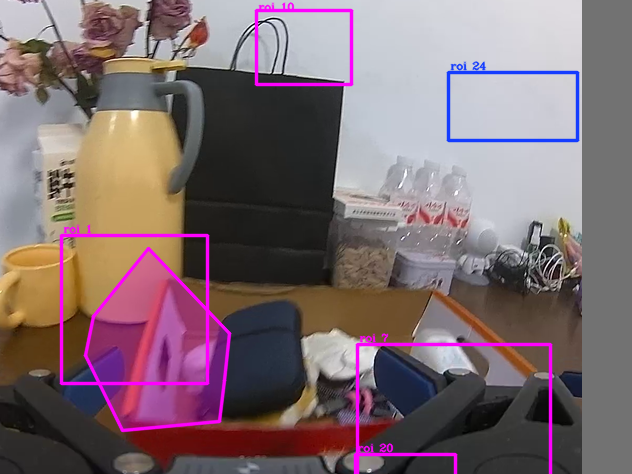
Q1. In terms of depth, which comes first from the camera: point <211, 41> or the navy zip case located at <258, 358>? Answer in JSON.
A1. {"value": "navy zip case located at <258, 358>"}

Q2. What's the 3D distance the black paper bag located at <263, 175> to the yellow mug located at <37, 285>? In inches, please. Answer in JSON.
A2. {"value_in": 13.8}

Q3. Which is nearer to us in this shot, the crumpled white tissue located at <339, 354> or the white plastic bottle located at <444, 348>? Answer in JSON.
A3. {"value": "white plastic bottle"}

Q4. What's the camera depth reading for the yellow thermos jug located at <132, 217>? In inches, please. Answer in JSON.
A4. {"value_in": 16.1}

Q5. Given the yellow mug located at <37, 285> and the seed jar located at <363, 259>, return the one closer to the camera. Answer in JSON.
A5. {"value": "yellow mug"}

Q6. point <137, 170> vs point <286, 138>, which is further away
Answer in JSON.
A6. {"value": "point <286, 138>"}

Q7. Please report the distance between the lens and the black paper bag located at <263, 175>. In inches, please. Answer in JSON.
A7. {"value_in": 22.8}

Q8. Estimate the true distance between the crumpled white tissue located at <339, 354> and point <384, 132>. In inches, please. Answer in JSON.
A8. {"value_in": 18.6}

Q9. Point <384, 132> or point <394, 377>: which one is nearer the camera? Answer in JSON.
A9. {"value": "point <394, 377>"}

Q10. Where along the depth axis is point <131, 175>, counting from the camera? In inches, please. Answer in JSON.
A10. {"value_in": 15.7}

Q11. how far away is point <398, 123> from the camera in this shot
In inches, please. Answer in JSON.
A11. {"value_in": 28.1}

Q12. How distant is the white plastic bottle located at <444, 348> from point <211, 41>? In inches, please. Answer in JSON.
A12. {"value_in": 23.3}

